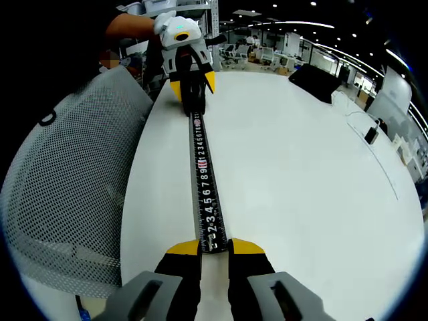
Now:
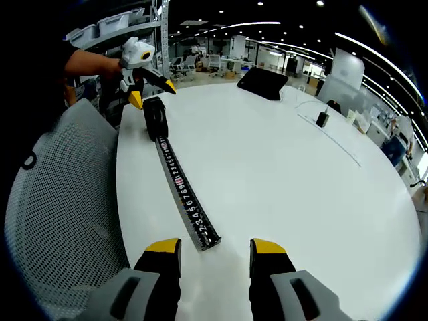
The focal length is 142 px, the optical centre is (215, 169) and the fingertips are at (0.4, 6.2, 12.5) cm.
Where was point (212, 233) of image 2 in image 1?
[221, 238]
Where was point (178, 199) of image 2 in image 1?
[194, 185]
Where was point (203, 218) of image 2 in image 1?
[217, 216]
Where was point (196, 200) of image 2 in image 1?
[215, 192]
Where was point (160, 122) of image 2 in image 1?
[198, 98]
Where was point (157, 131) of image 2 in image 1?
[193, 106]
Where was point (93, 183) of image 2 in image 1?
[115, 149]
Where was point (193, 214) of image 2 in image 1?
[207, 207]
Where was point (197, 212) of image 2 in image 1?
[212, 207]
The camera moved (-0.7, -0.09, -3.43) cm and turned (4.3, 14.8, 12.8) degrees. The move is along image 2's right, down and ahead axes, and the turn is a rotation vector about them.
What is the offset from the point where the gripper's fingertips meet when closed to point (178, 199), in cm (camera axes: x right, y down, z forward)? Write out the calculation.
Same point in image 1: (194, 185)
Lens distortion: too large to triangulate
Depth by eye ≈ 18.6 cm
Right of the camera ≈ -5.1 cm
Down from the camera ≈ 4.1 cm
From the fingertips = (right, down, depth) − fingertips = (-5.1, 4.1, 18.6) − (0.4, 6.2, 12.5) = (-5.5, -2.1, 6.1) cm
Would the fingertips close on that exact spot? no
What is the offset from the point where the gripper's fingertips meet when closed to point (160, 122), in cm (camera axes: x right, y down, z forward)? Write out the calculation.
Same point in image 1: (198, 98)
Lens distortion: too large to triangulate
Depth by eye ≈ 27.3 cm
Right of the camera ≈ -11.6 cm
Down from the camera ≈ -9.9 cm
From the fingertips = (right, down, depth) − fingertips = (-11.6, -9.9, 27.3) − (0.4, 6.2, 12.5) = (-12.0, -16.1, 14.8) cm
Would the fingertips close on that exact spot? no
